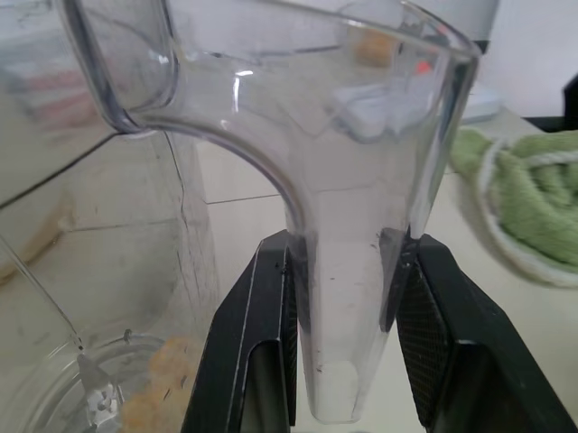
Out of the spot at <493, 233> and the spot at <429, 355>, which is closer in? spot at <429, 355>
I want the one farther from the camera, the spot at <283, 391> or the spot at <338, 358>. spot at <338, 358>
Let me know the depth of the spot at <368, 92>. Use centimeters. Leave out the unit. 7
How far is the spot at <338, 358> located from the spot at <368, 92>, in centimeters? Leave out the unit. 6
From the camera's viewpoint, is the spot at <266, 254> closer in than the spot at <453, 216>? Yes.
